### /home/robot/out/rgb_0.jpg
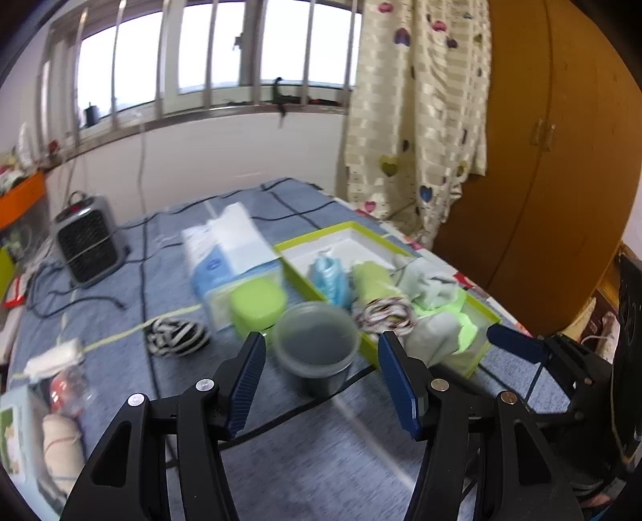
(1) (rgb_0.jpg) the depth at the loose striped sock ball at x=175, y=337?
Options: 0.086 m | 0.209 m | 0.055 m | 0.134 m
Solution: 0.209 m
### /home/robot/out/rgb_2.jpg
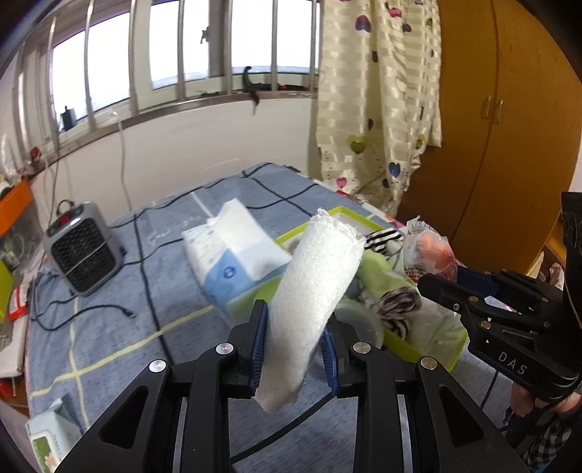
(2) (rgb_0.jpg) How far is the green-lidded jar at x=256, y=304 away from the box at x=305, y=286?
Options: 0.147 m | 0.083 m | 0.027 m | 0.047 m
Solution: 0.083 m
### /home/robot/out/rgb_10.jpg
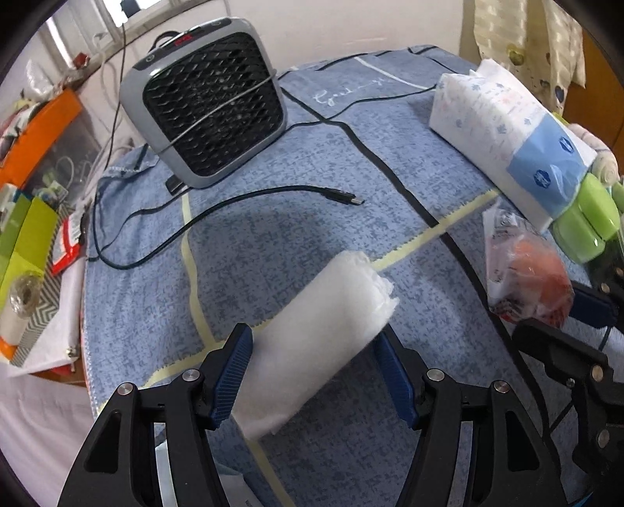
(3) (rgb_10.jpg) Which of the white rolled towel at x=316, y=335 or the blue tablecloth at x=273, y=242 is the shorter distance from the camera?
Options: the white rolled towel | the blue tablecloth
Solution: the white rolled towel
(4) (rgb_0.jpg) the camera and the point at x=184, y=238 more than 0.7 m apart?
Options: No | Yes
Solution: No
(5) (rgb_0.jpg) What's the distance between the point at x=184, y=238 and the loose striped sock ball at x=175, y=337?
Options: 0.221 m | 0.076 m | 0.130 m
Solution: 0.130 m
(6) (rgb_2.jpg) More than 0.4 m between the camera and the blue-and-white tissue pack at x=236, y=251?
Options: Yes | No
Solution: No
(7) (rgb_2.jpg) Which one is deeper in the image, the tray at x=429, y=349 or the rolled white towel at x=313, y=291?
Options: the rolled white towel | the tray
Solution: the tray
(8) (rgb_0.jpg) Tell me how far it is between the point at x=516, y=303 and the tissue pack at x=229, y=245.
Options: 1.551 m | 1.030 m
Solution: 1.030 m
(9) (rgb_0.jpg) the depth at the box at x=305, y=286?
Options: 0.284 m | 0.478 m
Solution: 0.284 m
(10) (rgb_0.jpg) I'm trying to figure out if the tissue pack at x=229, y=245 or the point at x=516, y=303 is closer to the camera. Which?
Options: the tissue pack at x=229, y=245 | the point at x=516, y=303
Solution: the tissue pack at x=229, y=245
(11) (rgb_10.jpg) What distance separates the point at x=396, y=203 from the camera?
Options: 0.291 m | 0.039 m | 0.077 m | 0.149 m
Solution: 0.149 m
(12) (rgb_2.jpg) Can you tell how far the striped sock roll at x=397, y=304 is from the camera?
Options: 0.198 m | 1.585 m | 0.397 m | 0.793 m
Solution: 0.198 m
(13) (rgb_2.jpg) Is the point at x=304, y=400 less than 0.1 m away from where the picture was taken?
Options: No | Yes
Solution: No
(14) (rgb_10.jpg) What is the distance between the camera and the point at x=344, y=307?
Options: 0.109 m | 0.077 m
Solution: 0.109 m
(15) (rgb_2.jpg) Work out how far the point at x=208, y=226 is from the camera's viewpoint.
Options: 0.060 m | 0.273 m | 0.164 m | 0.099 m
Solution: 0.273 m
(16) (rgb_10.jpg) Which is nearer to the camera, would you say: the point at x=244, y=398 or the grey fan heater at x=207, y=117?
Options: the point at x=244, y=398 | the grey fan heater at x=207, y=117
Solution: the point at x=244, y=398
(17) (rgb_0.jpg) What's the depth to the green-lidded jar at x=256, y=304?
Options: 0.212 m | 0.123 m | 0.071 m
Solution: 0.212 m
